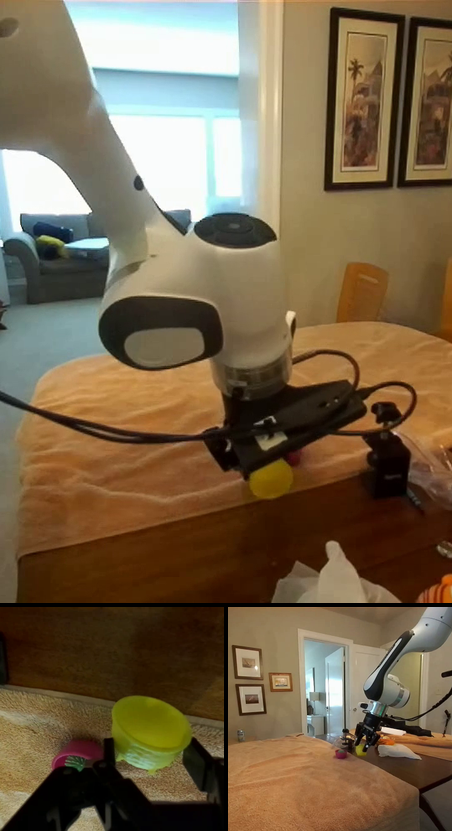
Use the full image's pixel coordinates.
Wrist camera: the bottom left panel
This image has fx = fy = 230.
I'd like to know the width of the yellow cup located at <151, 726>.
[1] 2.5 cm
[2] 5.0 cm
[2]
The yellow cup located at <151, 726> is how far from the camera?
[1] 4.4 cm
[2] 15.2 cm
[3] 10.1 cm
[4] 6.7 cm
[2]
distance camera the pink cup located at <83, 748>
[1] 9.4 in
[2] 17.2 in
[1]
